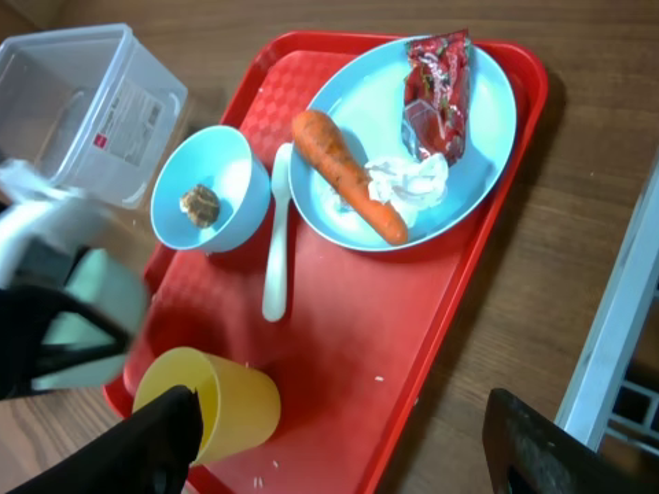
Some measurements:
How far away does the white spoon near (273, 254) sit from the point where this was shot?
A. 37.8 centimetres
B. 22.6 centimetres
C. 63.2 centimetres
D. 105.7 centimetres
A
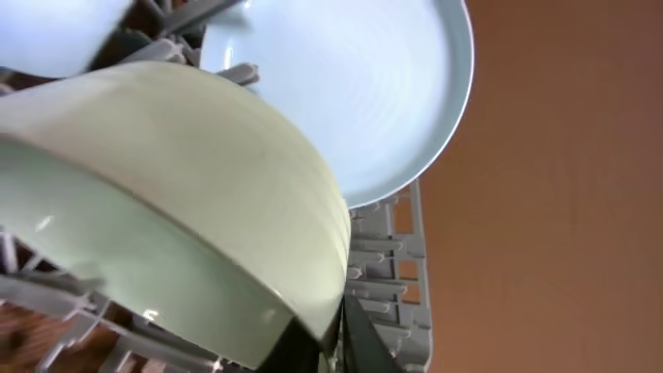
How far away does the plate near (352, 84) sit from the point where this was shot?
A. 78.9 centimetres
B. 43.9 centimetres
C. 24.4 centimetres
C
